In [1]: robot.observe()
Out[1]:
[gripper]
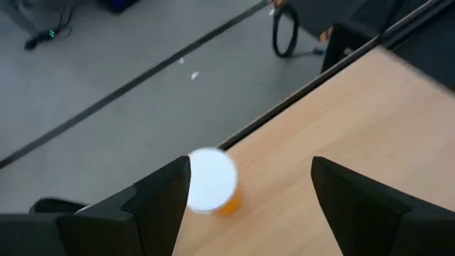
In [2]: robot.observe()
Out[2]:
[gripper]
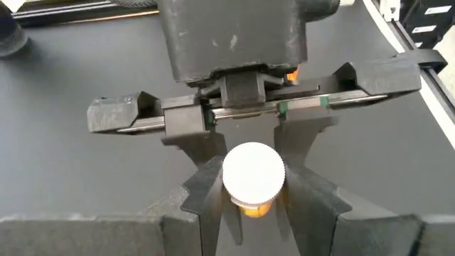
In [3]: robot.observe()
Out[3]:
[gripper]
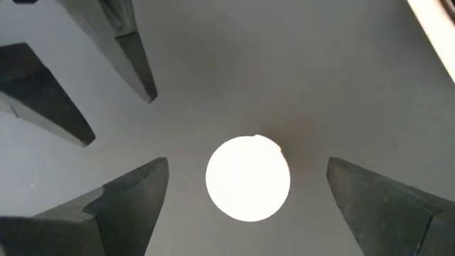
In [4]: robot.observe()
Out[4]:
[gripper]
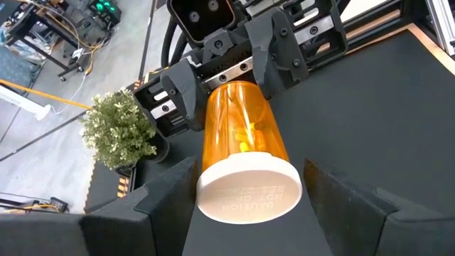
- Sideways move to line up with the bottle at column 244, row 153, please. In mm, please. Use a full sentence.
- The left-right offset of the bottle at column 244, row 153 with respect to the end effector is 4 mm left.
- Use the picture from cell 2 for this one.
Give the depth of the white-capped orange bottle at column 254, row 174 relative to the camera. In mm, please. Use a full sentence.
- The camera sees the white-capped orange bottle at column 254, row 174 at a depth of 94 mm.
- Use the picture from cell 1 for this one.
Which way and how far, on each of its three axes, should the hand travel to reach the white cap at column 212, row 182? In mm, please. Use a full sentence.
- Along the gripper's own axes, the white cap at column 212, row 182 is offset from the fingertips by 22 mm left, 32 mm down and 40 mm forward.
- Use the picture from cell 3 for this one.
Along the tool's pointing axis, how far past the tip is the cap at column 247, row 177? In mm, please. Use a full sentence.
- The remaining forward travel before the fingers are even with the cap at column 247, row 177 is 12 mm.
